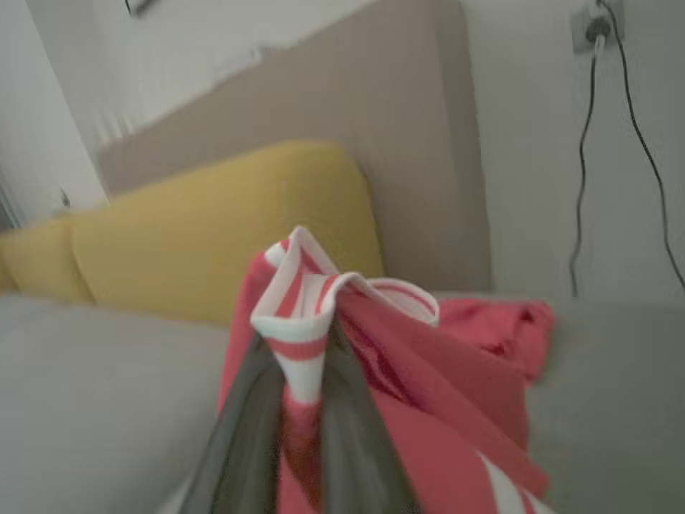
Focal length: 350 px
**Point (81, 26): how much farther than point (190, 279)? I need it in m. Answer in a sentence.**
The depth of point (81, 26) minus the depth of point (190, 279) comes out to 0.62 m.

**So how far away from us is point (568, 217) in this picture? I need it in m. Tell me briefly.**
The camera is separated from point (568, 217) by 0.92 m.

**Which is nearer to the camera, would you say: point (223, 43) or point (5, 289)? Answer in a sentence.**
In the comparison between point (223, 43) and point (5, 289), the closer to the camera is point (223, 43).

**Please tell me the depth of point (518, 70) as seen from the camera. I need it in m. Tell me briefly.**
The distance between the lens and point (518, 70) is 0.85 m.

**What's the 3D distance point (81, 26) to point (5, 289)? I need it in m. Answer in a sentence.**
Measured point to point, point (81, 26) and point (5, 289) are 1.61 m apart.

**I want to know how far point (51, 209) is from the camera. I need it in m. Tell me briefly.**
The distance from the camera to point (51, 209) is 1.96 m.

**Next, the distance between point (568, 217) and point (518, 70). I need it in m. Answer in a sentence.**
The vector from point (568, 217) to point (518, 70) has a length of 0.37 m.

